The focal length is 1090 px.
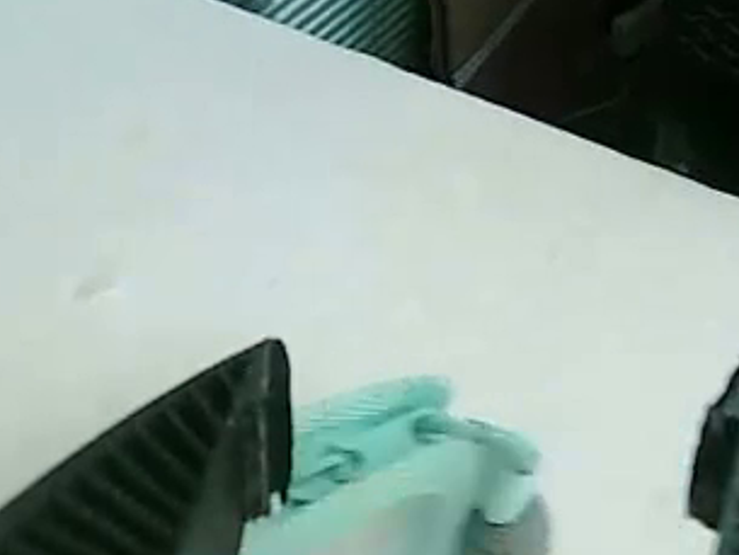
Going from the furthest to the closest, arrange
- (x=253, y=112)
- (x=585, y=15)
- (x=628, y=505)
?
(x=585, y=15)
(x=253, y=112)
(x=628, y=505)

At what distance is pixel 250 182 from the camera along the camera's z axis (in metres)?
0.507

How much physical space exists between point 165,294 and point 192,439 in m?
0.361

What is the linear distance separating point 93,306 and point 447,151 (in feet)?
0.595

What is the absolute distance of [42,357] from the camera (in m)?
0.442

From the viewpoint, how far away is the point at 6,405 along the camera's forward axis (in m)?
0.427

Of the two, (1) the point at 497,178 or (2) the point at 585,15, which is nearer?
(1) the point at 497,178

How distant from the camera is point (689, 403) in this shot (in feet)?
1.416

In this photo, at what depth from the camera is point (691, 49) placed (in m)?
0.828

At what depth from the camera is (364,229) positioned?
1.606 feet

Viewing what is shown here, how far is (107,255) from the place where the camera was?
0.478 meters

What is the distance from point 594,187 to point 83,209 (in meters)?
0.236

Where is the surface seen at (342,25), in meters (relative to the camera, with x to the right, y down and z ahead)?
(-0.031, -0.295, 1.258)

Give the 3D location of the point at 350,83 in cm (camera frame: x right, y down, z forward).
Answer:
(-1.0, -10.0, 55.5)

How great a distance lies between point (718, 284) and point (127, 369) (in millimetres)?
251

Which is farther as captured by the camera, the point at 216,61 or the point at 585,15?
the point at 585,15

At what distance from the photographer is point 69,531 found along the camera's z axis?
0.313 feet

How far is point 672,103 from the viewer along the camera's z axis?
0.863 meters

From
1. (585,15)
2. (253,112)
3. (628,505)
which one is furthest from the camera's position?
(585,15)

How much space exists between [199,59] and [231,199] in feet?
0.355

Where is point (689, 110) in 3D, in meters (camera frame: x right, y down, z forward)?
(0.252, -0.132, 0.857)

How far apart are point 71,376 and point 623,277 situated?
234mm
